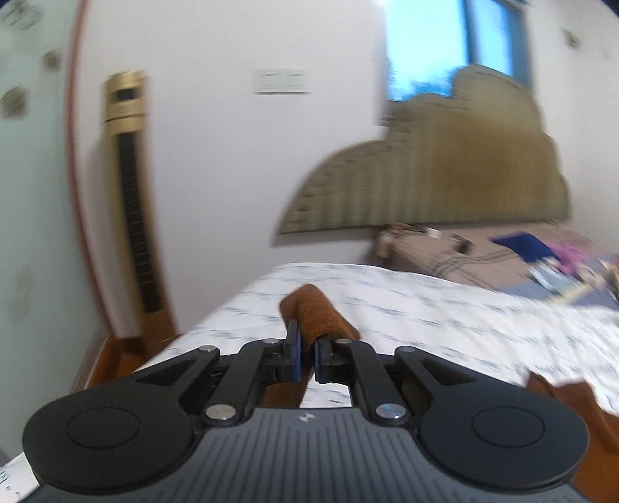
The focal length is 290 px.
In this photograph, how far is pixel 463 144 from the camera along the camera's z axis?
3.421 ft

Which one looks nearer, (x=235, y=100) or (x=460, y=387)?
(x=460, y=387)

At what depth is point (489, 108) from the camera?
1.01 metres

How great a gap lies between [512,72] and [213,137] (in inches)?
65.68

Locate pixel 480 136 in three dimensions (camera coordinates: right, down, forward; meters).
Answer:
(0.780, -0.539, 1.048)

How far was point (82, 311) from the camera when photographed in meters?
0.80

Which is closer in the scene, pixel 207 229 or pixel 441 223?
pixel 207 229

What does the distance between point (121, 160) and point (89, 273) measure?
1.755 feet

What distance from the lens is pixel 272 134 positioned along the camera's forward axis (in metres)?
0.91

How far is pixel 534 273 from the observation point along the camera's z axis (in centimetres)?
72.0

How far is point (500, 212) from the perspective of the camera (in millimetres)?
1236

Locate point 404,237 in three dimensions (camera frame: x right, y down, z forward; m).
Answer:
(0.356, -0.069, 1.008)

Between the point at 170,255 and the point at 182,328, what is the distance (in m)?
0.31

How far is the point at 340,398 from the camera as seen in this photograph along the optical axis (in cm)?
30.0

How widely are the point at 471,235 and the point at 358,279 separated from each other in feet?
2.61

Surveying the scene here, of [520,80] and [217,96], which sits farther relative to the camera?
[520,80]

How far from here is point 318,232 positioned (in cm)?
107.0

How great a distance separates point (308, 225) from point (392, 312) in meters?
0.60

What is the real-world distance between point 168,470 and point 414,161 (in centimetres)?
115.1

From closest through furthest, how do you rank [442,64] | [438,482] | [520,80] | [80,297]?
[438,482]
[80,297]
[442,64]
[520,80]

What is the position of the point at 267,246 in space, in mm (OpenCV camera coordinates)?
(-139, -38, 1044)

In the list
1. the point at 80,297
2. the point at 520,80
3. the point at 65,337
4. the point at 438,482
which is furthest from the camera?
the point at 520,80

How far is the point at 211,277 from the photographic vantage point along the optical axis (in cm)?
103.3
